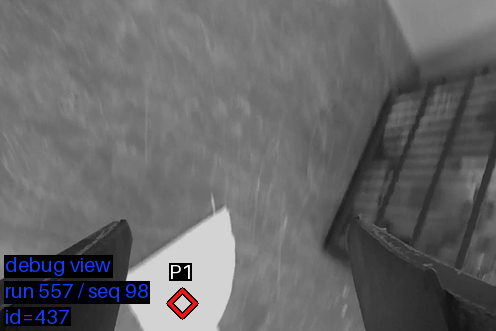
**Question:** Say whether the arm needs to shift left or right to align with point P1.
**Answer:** Looks like left.

